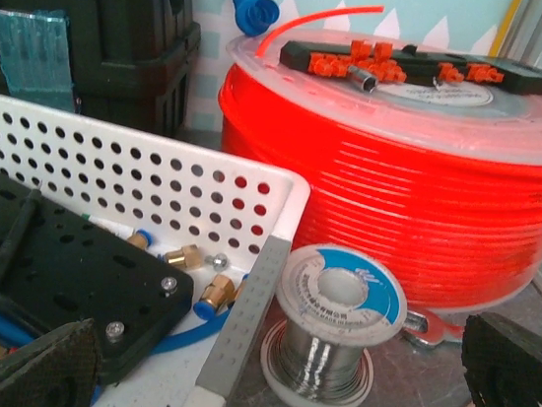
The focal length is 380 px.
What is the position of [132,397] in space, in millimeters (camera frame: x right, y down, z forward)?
(-68, 95, 185)

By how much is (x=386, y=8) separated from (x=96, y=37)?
329mm

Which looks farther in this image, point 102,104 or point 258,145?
point 102,104

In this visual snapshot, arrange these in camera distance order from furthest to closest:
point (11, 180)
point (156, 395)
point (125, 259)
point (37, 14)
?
point (11, 180)
point (37, 14)
point (125, 259)
point (156, 395)

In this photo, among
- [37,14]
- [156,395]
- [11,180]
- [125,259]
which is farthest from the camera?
[11,180]

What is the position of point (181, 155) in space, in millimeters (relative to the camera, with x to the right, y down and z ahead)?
(-56, -30, 240)

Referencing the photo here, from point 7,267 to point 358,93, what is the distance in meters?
0.234

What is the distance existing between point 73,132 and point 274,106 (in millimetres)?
137

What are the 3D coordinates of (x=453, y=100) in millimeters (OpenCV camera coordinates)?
(132, -75, 277)

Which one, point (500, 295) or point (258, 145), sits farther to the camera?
point (500, 295)

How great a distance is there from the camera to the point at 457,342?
244mm

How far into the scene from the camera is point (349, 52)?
0.942ft

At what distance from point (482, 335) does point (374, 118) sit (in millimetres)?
154

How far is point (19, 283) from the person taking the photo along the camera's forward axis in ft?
0.649

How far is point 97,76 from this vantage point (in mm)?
267

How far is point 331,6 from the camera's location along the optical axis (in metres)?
0.436

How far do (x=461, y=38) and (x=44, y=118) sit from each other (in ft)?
1.485

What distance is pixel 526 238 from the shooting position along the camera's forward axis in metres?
0.245

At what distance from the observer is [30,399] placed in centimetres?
7.1

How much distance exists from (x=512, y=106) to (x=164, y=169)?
0.258 meters

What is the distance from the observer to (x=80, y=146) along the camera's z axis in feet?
0.849

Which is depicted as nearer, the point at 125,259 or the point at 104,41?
the point at 125,259

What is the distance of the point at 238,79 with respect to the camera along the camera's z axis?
0.275 m
